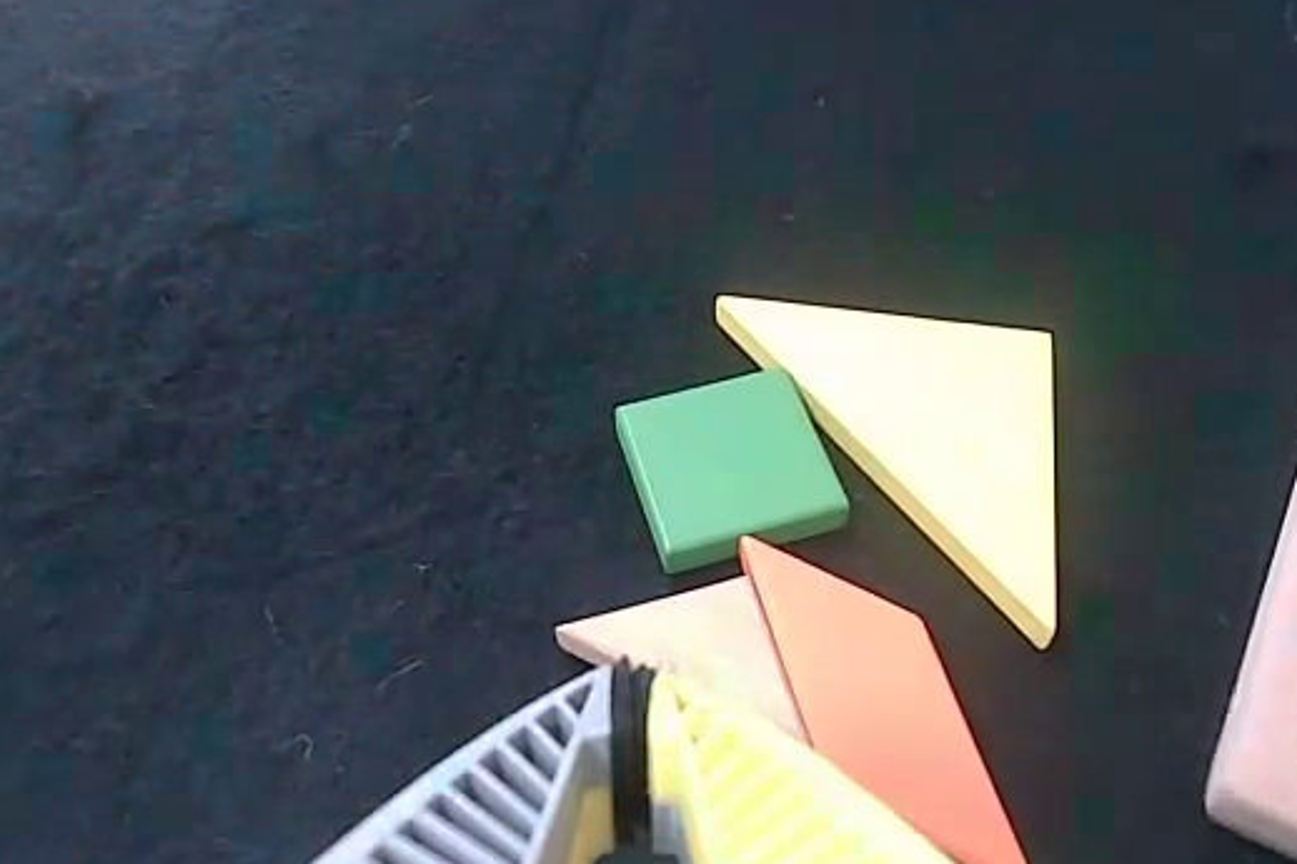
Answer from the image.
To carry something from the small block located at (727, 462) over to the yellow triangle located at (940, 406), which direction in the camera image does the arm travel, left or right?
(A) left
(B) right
(B) right
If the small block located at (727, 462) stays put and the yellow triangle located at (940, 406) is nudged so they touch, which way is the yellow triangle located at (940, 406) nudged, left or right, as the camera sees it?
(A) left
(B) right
(A) left
